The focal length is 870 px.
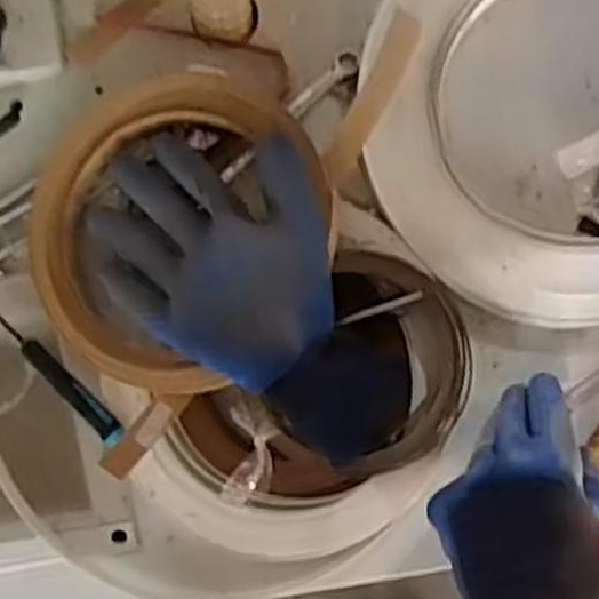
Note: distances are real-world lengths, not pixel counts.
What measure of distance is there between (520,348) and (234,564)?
23.0cm

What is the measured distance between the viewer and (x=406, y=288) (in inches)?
21.15

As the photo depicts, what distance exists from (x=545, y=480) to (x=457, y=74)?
0.858 ft

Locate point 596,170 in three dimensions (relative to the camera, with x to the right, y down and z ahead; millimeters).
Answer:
(181, -75, 543)

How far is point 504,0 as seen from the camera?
1.845 ft

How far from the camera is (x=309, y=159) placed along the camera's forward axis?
1.968 feet

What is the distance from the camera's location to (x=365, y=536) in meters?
0.538

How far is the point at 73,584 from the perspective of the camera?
670mm

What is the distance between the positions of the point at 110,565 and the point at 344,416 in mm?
180

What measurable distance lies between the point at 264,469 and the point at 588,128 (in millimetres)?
291

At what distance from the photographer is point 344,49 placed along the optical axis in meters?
0.572

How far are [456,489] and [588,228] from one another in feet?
0.631

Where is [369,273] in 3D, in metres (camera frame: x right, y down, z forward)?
(0.044, -0.014, 0.541)

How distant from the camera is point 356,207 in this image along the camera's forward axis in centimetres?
56.2

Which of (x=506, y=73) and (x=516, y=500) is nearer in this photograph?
(x=516, y=500)

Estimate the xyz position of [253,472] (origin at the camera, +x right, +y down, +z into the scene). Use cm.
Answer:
(-2.8, 10.7, 52.1)

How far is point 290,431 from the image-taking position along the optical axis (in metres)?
0.520

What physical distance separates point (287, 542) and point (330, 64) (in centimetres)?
30.1

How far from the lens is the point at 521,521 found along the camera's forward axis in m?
0.439
